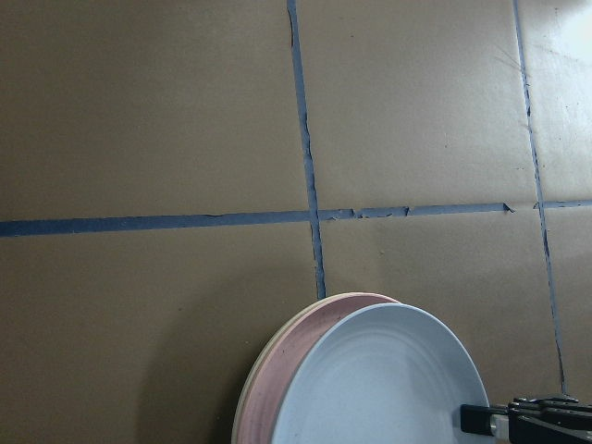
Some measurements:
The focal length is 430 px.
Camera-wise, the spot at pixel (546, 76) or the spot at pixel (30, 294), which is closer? the spot at pixel (30, 294)
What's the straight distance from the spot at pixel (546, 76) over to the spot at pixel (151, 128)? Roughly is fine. roughly 0.62 m
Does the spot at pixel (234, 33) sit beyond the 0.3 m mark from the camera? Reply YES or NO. YES
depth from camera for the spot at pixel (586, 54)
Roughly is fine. roughly 0.75 m
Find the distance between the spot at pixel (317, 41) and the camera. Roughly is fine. roughly 0.43 m
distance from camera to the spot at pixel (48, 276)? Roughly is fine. roughly 0.28 m
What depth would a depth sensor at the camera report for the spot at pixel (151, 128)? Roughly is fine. roughly 0.33 m
